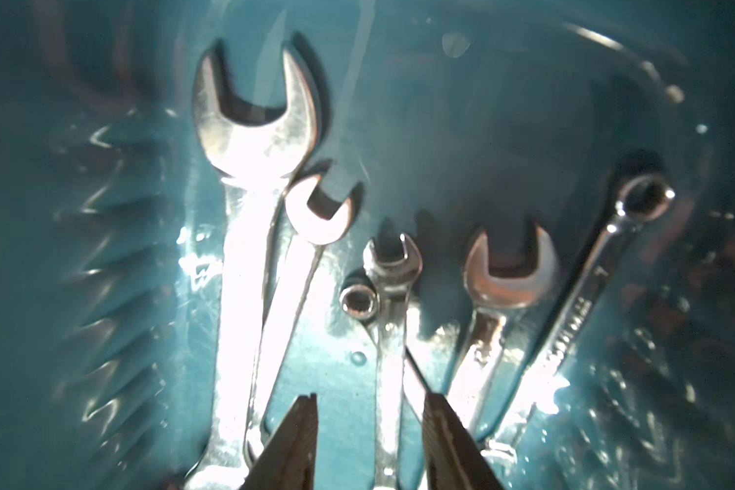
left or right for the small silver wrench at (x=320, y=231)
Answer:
left
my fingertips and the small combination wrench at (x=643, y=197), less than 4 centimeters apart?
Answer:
Nope.
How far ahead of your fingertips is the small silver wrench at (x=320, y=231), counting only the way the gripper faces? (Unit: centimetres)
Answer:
2.6
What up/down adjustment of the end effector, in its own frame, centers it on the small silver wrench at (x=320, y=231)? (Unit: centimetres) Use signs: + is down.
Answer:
-4.3
